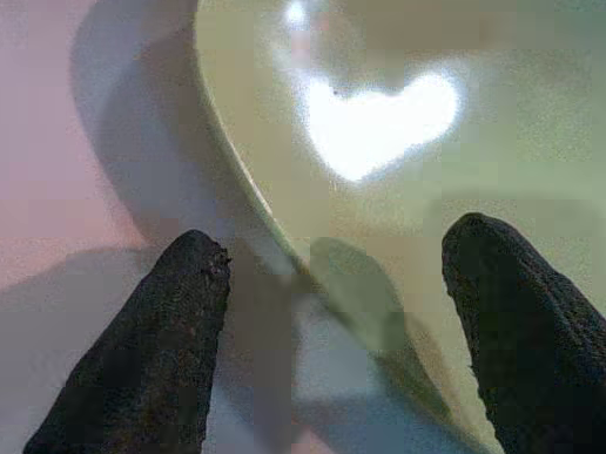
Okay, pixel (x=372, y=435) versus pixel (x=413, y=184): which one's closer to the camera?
pixel (x=372, y=435)
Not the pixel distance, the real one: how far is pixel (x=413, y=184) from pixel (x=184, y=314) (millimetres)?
approx. 84 mm
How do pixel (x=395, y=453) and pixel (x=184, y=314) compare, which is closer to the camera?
pixel (x=184, y=314)
